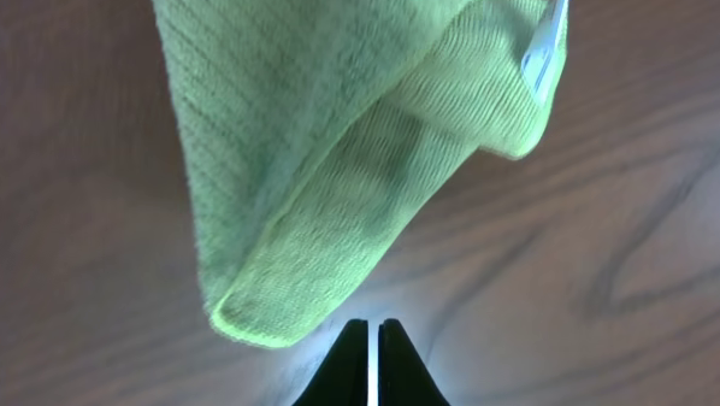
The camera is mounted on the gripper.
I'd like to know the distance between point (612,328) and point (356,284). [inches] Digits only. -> 5
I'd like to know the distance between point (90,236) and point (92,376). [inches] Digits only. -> 2
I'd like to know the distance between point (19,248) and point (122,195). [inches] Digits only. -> 2
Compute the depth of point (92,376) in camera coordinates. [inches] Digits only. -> 6
